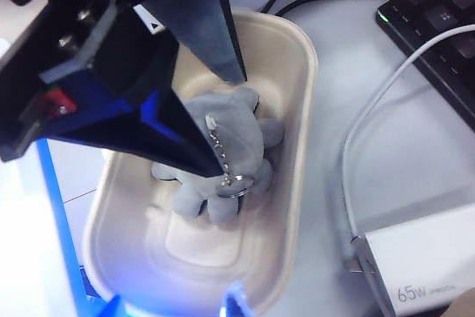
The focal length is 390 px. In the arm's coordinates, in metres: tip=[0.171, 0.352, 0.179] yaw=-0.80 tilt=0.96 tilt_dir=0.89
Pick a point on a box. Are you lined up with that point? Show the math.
Box: at (297, 197)
Spot straight below the gripper: (239, 308)
Gap right in the image ≈ 0.036 m
Gap up in the image ≈ 0.053 m
Image right, in the arm's axes = (cos(yaw), sin(yaw)) = (cos(-0.80), sin(-0.80)) = (0.697, -0.717)
Image up, in the arm's axes = (-sin(yaw), cos(yaw)) = (0.717, 0.697)
Move = gap right · image right + gap up · image up = 0.036 · (0.697, -0.717) + 0.053 · (0.717, 0.697) = (0.063, 0.011) m
New position = tip + move = (0.171, 0.352) + (0.063, 0.011) = (0.234, 0.363) m
Distance to move = √(0.063² + 0.011²) = 0.064 m
Lined up (within 0.02 m)? 0.064 ≥ 0.02, so no
